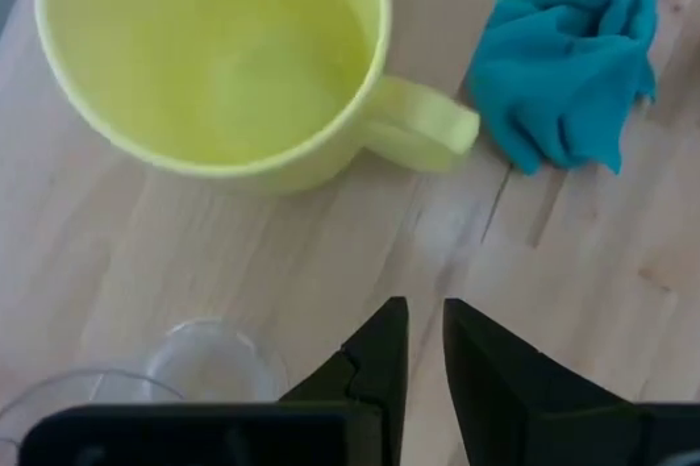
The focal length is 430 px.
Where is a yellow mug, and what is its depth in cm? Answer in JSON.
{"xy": [236, 90], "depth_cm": 19.2}
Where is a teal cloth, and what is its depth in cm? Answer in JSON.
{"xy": [561, 71], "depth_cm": 28.8}
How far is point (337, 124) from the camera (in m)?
0.10
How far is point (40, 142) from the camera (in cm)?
18.9
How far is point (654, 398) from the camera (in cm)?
35.9
